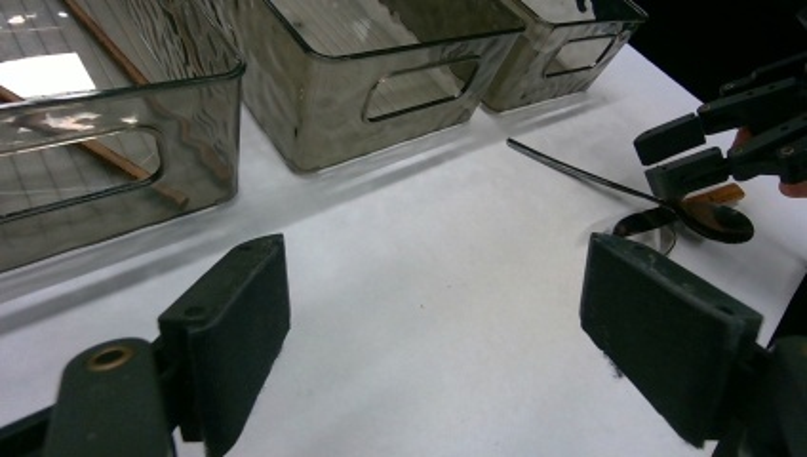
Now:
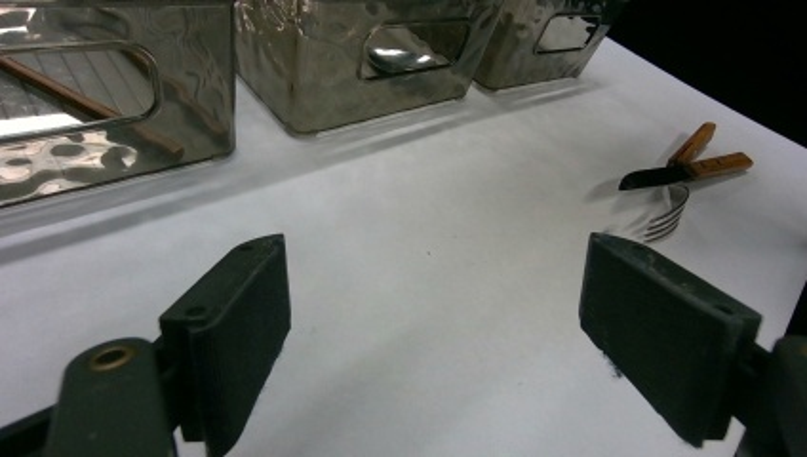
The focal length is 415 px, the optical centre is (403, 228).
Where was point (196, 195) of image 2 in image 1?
[201, 244]
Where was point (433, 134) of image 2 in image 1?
[434, 166]
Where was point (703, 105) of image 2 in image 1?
hidden
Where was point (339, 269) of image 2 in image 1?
[336, 325]
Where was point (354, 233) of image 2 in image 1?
[352, 284]
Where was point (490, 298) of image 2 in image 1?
[476, 353]
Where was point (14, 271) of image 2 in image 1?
[31, 335]
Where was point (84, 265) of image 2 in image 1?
[96, 327]
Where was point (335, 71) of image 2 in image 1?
[340, 117]
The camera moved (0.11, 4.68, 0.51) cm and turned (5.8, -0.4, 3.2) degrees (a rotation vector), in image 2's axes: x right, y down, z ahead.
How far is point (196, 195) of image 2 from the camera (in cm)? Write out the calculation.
In image 1: (201, 244)
Lens distortion: small
With the camera's turn undone = (201, 244) rotated by (-5.8, 0.4, -3.2) degrees = (205, 298)
Shift in y = 298 - 195 = 103 px
Pixels from centre = 298 - 228 = 70 px
Depth = (focal length * move down - pixels from centre * move ahead) / shift = (415 * 4.68 - 70 * 0.51) / 103 = (1942.2 - 35.7) / 103 = 1906.5 / 103 = 18.5 cm
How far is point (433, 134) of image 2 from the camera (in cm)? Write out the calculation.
In image 1: (434, 166)
Lens distortion: small
With the camera's turn undone = (434, 166) rotated by (-5.8, 0.4, -3.2) degrees = (434, 207)
Shift in y = 207 - 134 = 73 px
Pixels from centre = 207 - 228 = -21 px
Depth = (focal length * move down - pixels from centre * move ahead) / shift = (415 * 4.68 - (-21) * 0.51) / 73 = (1942.2 - (-10.71)) / 73 = 1952.91 / 73 = 26.8 cm
